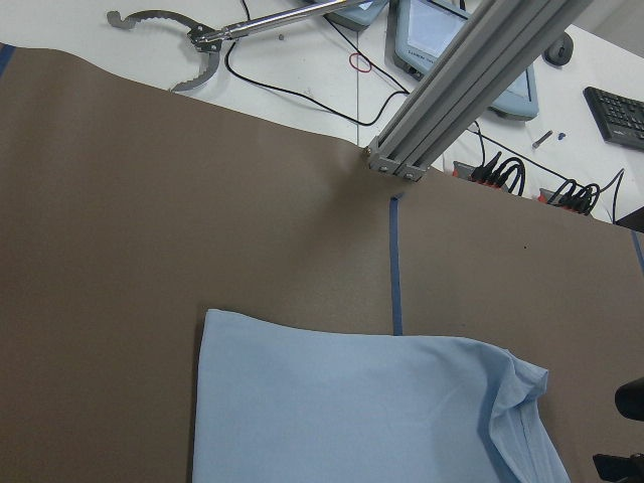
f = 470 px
The picture puts the point at x=6, y=306 at a depth of 34 centimetres.
The scene depth at the point at x=501, y=272 is 54 centimetres.
The point at x=76, y=40 is at a depth of 59 centimetres.
From the look of it, the point at x=592, y=314 is 57 centimetres from the camera.
Given the point at x=120, y=48 and the point at x=558, y=56, the farther one from the lens is the point at x=558, y=56.
The point at x=454, y=209 has a depth from the camera of 56 centimetres.
Measured point to point, the point at x=501, y=272 and the point at x=76, y=40 are 60 centimetres apart.
